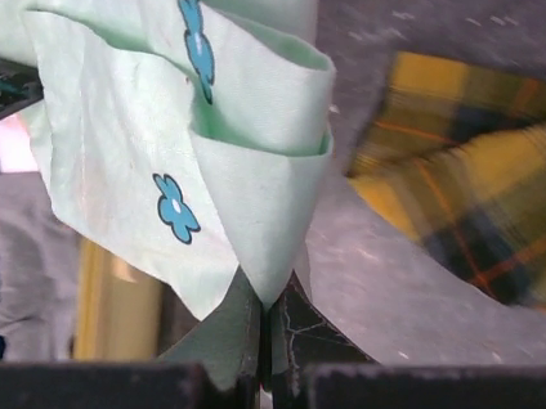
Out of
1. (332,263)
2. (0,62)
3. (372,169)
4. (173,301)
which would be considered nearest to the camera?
(0,62)

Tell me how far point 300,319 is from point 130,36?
0.332 feet

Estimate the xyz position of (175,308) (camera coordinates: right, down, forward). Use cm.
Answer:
(-8.5, 9.1, 43.7)

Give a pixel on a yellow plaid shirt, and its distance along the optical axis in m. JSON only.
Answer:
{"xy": [532, 197], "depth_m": 0.272}

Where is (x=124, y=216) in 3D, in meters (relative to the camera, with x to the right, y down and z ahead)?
(-0.054, 0.005, 0.184)

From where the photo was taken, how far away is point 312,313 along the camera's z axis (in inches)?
3.98

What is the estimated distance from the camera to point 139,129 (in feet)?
0.522

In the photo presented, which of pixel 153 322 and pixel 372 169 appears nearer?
pixel 372 169

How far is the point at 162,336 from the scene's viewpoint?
1.385 ft

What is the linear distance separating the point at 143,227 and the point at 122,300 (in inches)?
7.81

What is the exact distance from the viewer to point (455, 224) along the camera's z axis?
0.308m

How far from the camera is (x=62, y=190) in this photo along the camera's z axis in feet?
0.692

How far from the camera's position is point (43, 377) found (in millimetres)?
33

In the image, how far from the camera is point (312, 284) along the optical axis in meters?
0.372

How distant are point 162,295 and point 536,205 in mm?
280

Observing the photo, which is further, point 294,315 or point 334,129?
point 334,129

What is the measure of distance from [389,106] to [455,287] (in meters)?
0.126

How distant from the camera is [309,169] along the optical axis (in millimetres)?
99
